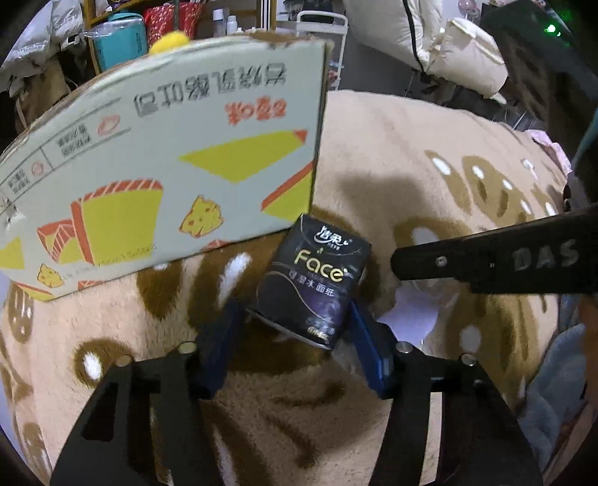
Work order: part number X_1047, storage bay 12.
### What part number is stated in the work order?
The part number stated in the work order is X_1047.

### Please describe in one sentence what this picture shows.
A black tissue pack lies between the dark jaws of a gripper above a tan patterned plush blanket, beside a white box printed with yellow and red designs.

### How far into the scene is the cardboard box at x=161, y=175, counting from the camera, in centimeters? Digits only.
8.2

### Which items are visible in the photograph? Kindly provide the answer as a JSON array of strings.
["black tissue pack", "white box with yellow and red designs", "tan patterned plush blanket", "dark gripper jaws", "black bar with grey lettering"]

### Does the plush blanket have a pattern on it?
Yes, the blanket has a pattern of brown and white shapes.

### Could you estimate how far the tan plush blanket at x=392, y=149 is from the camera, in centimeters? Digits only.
22.4

